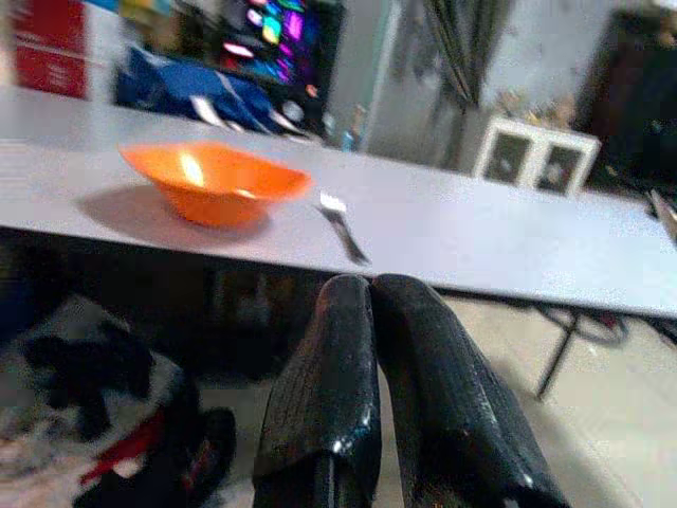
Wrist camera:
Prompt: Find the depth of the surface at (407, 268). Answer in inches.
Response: 17.5 inches

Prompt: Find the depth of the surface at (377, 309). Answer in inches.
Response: 3.6 inches

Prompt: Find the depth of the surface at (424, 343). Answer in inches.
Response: 2.7 inches

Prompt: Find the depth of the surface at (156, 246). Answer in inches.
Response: 14.6 inches

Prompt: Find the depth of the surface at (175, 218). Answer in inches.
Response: 16.8 inches

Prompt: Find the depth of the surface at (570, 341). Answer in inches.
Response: 46.2 inches

